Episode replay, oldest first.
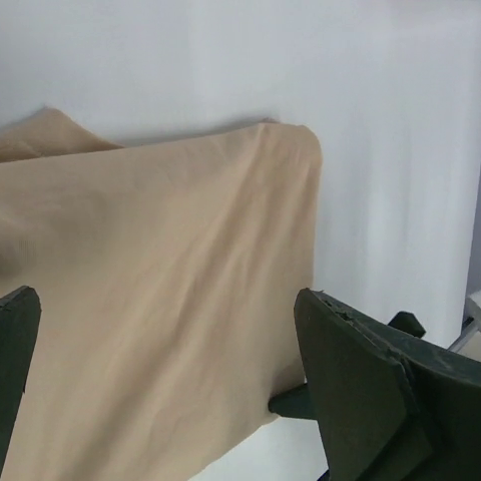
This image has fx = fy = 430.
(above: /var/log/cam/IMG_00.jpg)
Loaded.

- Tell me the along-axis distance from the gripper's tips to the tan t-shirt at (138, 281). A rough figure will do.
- ~2 inches
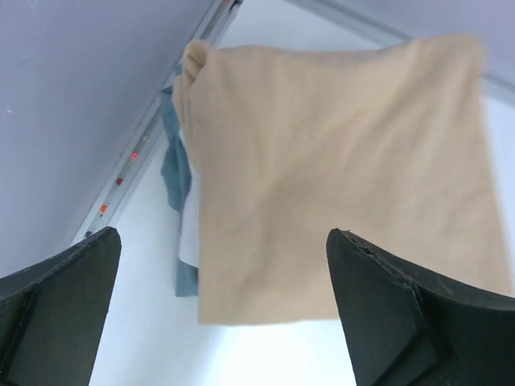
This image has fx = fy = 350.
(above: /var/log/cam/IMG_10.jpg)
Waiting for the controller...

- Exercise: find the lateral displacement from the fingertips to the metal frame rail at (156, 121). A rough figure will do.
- 4 inches left
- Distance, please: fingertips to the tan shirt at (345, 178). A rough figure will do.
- ~6 inches
